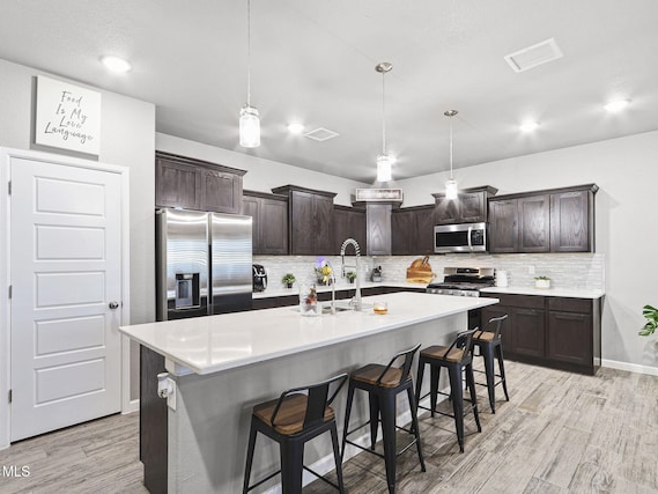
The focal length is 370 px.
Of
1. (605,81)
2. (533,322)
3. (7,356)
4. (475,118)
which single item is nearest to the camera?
(7,356)

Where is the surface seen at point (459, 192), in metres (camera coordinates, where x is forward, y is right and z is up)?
(5.61, 1.96, 0.81)

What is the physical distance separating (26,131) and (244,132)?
77.9 inches

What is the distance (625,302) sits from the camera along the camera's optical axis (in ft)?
15.0

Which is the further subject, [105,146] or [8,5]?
[105,146]

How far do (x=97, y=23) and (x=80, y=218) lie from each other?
4.93ft

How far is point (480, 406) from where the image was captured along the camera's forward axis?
3.42 metres

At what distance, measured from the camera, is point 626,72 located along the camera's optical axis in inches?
118

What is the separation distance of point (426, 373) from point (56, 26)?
387 centimetres

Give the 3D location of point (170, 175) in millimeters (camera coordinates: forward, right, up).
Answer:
(3853, -1669, 754)

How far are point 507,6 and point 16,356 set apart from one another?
4099mm

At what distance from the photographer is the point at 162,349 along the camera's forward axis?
5.44 feet

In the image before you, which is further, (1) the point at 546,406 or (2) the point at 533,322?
(2) the point at 533,322

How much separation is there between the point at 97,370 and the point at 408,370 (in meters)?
2.59

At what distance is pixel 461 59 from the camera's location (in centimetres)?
280

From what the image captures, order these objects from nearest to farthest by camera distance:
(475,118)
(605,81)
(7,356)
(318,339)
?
(318,339)
(7,356)
(605,81)
(475,118)

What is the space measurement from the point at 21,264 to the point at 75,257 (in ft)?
1.16

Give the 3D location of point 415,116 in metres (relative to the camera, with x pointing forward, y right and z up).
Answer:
(3.89, 0.90, 1.36)

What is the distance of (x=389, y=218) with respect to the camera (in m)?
6.70

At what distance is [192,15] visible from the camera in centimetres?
226

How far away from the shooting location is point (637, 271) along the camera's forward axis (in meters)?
4.50

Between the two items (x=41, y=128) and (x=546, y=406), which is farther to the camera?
(x=546, y=406)

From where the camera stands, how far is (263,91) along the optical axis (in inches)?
129
